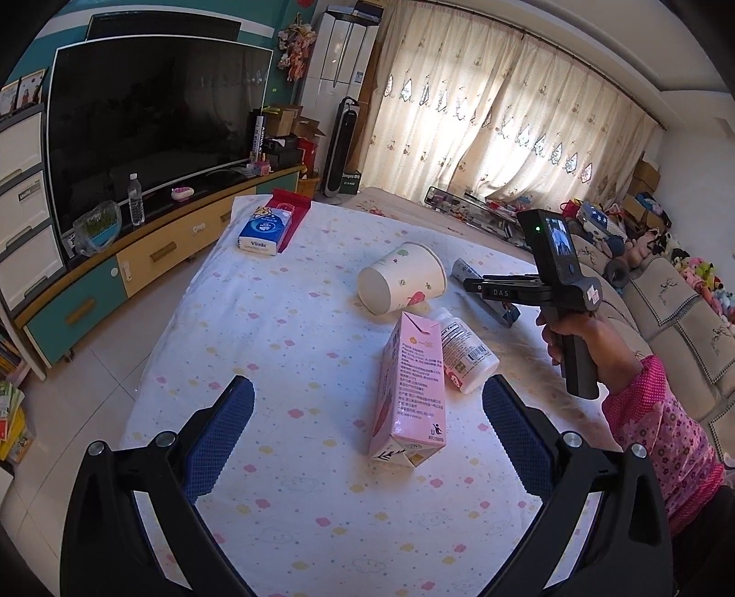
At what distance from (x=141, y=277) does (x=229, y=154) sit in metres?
1.004

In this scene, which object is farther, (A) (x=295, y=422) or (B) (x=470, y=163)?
(B) (x=470, y=163)

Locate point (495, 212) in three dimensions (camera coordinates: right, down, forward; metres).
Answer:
(1.210, -0.825, 2.320)

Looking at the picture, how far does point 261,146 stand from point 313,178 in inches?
24.65

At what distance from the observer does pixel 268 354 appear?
23.3 cm

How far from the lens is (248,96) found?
135.0cm

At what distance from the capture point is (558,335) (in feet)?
0.853

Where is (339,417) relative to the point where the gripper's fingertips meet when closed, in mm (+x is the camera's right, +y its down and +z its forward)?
(-19, 54, 76)

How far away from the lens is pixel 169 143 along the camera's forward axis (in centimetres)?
103.3

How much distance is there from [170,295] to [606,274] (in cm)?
287.9

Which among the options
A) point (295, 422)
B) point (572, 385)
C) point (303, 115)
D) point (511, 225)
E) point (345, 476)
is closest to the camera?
point (345, 476)

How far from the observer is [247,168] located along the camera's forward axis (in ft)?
5.190

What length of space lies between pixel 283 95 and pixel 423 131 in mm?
1361

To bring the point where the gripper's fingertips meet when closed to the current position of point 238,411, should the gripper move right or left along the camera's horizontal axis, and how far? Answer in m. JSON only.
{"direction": "left", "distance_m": 0.047}

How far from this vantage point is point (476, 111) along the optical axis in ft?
6.872

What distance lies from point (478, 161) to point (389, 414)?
9.444 feet

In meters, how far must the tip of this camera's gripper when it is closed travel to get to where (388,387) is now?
0.075

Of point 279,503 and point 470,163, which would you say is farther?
point 470,163

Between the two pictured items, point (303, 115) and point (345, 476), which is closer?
point (345, 476)

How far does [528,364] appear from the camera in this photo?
0.305 metres

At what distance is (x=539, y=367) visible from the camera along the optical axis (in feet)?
1.005

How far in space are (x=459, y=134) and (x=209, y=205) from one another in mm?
2309

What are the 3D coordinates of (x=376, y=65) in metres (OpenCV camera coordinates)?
(0.117, -2.302, 2.028)

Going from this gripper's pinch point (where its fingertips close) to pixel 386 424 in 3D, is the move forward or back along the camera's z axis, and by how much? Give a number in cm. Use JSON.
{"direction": "forward", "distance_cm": 4.0}

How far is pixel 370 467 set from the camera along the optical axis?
7.05 inches

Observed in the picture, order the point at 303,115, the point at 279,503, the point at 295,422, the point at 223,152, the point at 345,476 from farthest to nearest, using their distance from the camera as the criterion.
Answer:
the point at 303,115
the point at 223,152
the point at 295,422
the point at 345,476
the point at 279,503

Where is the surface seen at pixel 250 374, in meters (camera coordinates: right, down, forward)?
(-0.094, 0.059, 0.214)
